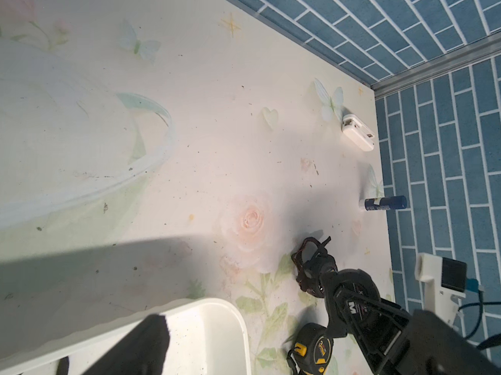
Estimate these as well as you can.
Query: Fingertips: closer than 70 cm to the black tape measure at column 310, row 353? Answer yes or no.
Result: Yes.
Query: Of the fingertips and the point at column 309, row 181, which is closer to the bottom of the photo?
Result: The fingertips.
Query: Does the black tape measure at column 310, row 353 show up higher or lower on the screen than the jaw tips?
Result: Lower.
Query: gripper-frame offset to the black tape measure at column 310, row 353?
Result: 3.1 cm right, 28.7 cm down, 14.9 cm forward.
